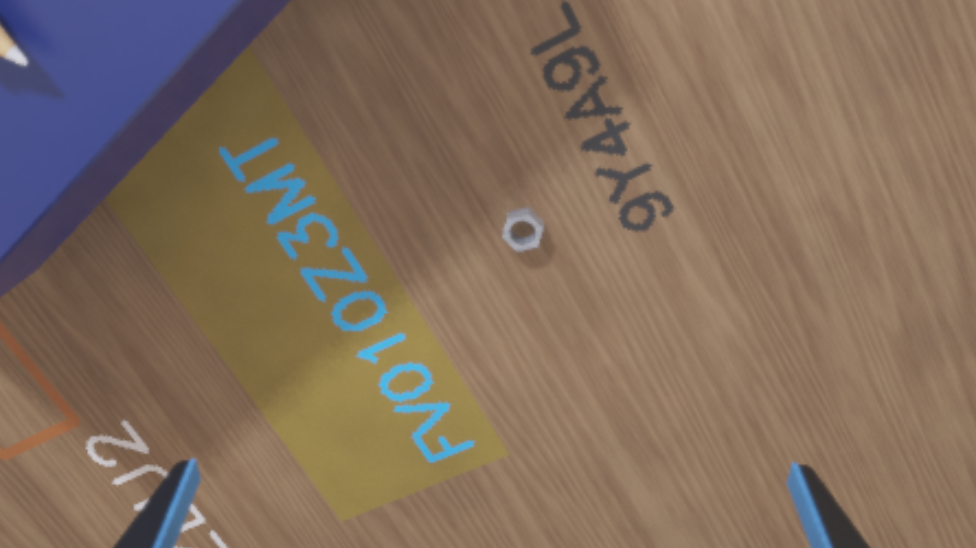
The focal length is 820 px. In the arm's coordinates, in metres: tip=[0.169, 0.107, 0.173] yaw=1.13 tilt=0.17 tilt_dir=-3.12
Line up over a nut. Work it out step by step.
Nut: pixel (514, 237)
Going straight down, the gripper lands at: (519, 251)
Error right in the image ≈ -0.001 m
Error up in the image ≈ 0.005 m
Image right, in the arm's axes = (cos(yaw), sin(yaw)) = (cos(1.13), sin(1.13)) = (0.427, 0.904)
Image up, in the arm's axes = (-sin(yaw), cos(yaw)) = (-0.904, 0.427)
Move = error right × image right + error up × image up = -0.001 × (0.427, 0.904) + 0.005 × (-0.904, 0.427) = (-0.005, 0.001) m
Goal = tip + move = (0.169, 0.107) + (-0.005, 0.001) = (0.164, 0.108) m
Length of the move = √((-0.005)² + 0.001²) = 0.005 m
Lined up already (within 0.02 m)? 0.005 < 0.02, so yes
